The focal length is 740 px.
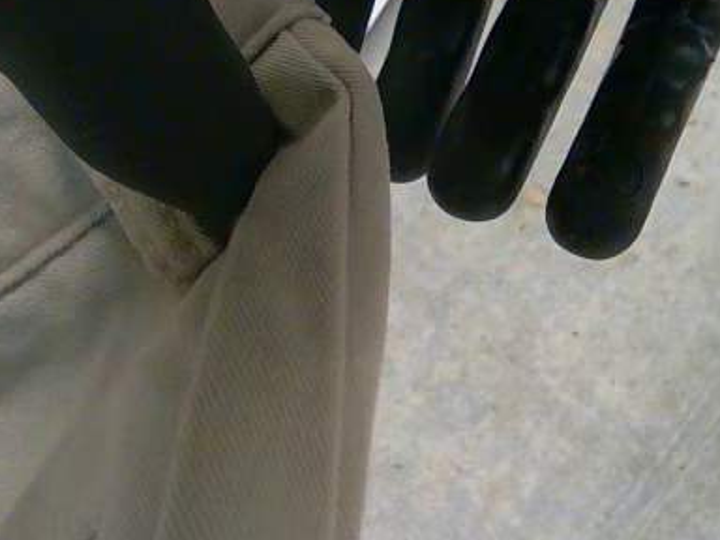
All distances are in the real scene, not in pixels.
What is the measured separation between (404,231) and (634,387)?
301 millimetres

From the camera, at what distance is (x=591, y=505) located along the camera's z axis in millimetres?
664

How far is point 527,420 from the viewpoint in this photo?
0.71 meters

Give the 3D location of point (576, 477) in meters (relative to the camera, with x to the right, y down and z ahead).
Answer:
(0.197, 0.188, 0.677)

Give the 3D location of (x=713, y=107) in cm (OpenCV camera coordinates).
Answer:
(33.1, -15.2, 67.8)

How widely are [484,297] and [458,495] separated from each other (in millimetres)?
199

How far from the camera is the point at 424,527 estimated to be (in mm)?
746

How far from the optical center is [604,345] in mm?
687

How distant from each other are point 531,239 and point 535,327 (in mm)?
90

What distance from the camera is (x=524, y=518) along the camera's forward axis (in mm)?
694

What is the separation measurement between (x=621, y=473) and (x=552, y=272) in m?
0.20

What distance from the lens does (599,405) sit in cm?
67.9

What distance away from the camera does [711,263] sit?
25.65 inches

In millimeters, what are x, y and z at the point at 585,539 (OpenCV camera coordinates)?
(200, 238, 660)

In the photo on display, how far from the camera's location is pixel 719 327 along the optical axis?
637 millimetres

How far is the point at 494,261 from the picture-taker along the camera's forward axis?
2.517ft
